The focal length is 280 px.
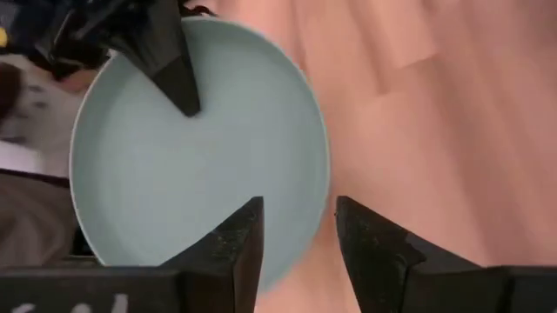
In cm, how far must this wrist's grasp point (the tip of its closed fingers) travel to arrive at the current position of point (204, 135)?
11.5

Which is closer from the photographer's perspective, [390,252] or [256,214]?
[390,252]

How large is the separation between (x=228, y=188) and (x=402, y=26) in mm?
265

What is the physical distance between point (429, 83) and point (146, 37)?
0.252m

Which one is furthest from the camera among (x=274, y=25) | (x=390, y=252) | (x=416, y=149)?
(x=274, y=25)

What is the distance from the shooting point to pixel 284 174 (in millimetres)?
183

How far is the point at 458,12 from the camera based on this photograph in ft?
0.935

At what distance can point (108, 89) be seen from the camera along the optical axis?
0.201 metres

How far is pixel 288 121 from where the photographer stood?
18.0 cm

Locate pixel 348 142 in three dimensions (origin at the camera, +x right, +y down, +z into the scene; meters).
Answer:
(0.074, -0.016, 0.295)

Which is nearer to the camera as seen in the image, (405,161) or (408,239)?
(408,239)

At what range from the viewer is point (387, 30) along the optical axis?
1.038 feet

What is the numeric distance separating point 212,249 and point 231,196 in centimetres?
13.1

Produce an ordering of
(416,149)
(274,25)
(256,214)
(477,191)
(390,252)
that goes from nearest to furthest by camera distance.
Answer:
(390,252)
(256,214)
(477,191)
(416,149)
(274,25)

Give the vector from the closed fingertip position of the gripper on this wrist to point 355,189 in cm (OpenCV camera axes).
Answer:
(6.5, 1.2, 16.6)

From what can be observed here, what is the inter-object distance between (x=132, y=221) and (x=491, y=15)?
1.197 ft

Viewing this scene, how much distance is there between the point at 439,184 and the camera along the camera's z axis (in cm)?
24.2

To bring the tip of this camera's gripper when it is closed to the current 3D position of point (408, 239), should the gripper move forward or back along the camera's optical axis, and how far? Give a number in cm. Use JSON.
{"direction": "back", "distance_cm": 3.9}

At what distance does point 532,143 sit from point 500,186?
4.2 cm

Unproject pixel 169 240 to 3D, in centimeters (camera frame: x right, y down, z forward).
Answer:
(-7.5, 5.7, 19.5)

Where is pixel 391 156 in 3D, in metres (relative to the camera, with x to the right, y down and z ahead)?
(0.108, -0.002, 0.270)

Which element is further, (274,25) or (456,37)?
(274,25)

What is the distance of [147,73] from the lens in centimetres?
18.4

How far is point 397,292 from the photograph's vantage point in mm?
64

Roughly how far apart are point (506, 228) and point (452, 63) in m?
0.156

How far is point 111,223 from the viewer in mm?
195

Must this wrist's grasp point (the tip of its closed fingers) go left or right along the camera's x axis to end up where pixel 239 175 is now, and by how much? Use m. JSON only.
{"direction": "left", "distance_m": 0.037}
